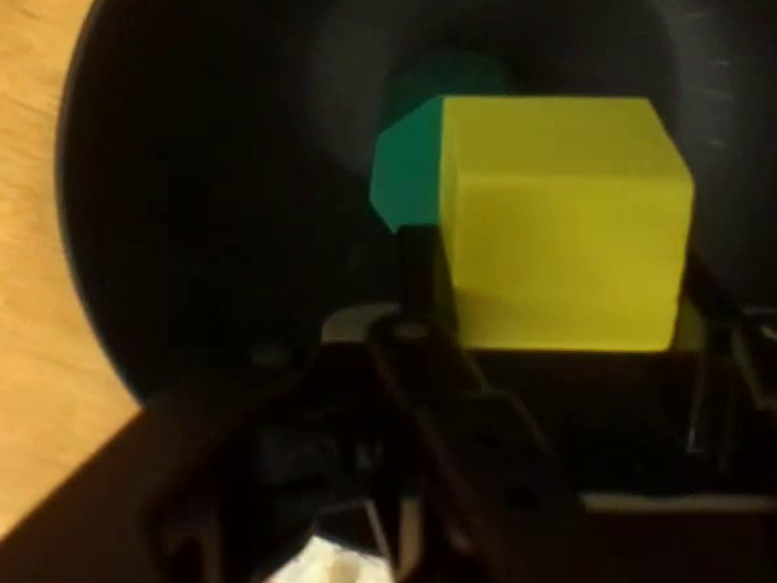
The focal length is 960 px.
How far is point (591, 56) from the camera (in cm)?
22.9
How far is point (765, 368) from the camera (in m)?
0.12
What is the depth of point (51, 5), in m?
0.24
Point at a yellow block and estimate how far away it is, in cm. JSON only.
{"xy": [567, 179], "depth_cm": 13.5}
